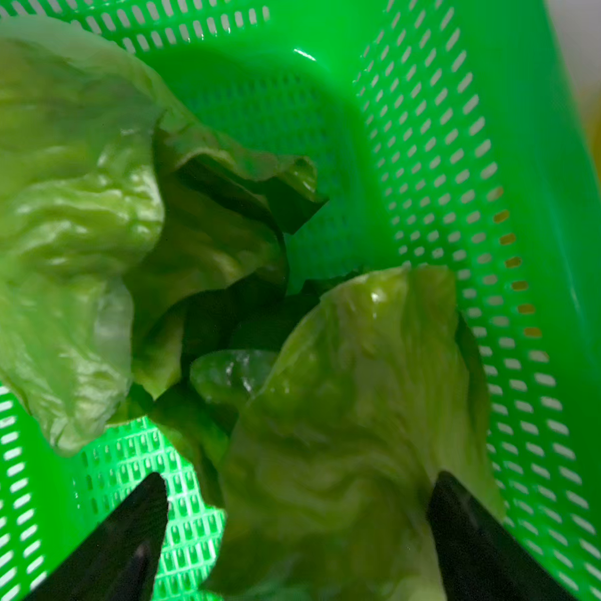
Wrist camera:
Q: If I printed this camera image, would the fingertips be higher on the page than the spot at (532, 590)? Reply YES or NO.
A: YES
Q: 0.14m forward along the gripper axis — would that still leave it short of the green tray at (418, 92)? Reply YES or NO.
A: NO
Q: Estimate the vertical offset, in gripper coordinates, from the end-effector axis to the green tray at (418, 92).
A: up: 0.096m
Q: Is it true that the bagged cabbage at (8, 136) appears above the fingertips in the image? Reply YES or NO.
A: YES
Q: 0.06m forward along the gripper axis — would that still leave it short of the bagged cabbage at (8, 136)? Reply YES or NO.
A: NO
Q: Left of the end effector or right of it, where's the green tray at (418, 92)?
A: right
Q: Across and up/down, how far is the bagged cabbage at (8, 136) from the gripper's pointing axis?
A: left: 0.073m; up: 0.084m
